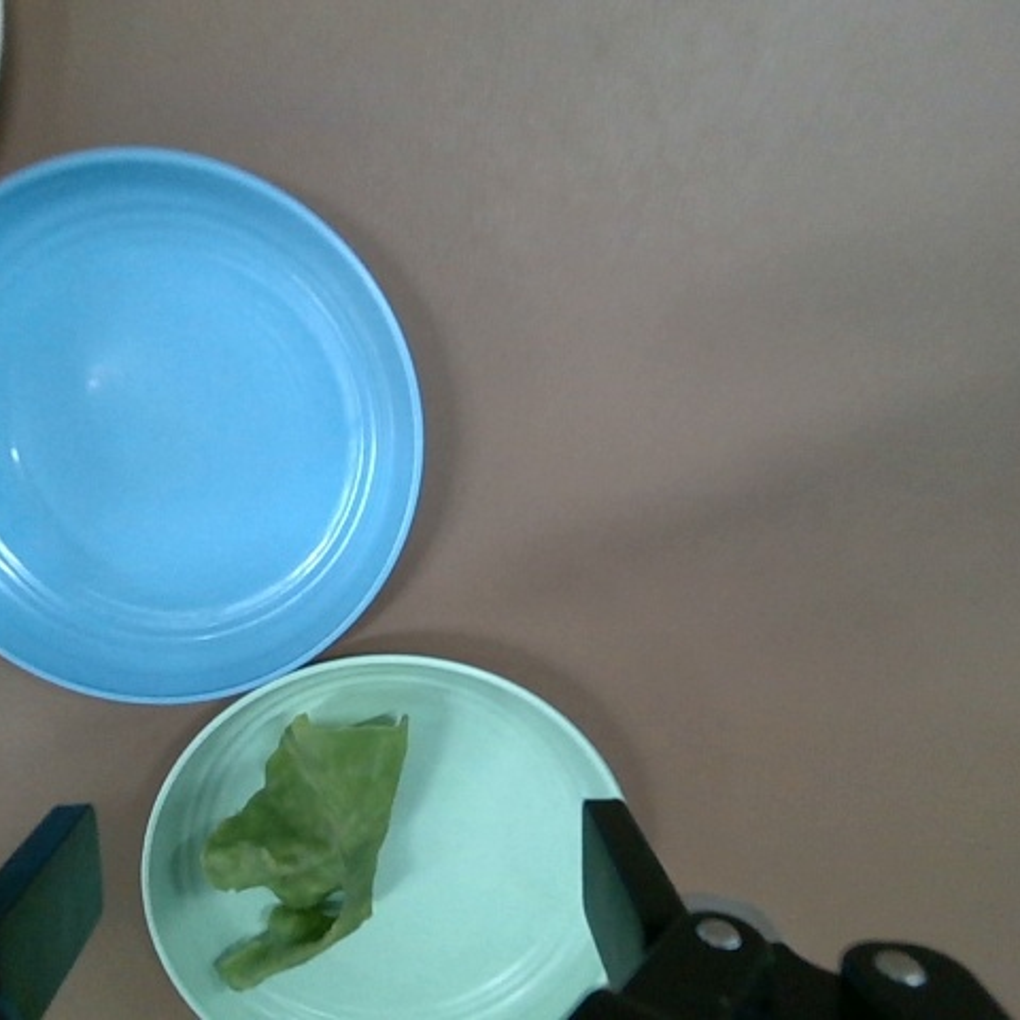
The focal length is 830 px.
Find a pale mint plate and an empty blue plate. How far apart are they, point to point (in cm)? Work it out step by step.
Pale mint plate: at (508, 853), depth ~ 34.3 cm
Empty blue plate: at (147, 415), depth ~ 31.2 cm
Gap across the image ~ 22.8 cm
Depth gap = 34.3 - 31.2 = 3.1 cm
Distance = sqrt(gap across the image**2 + depth gap**2) = sqrt(22.8**2 + 3.1**2) = 23.0 cm
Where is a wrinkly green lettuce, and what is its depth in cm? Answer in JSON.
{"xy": [311, 831], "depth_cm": 31.7}
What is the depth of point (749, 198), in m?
0.302
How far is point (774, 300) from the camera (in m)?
0.309
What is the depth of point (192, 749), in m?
0.312
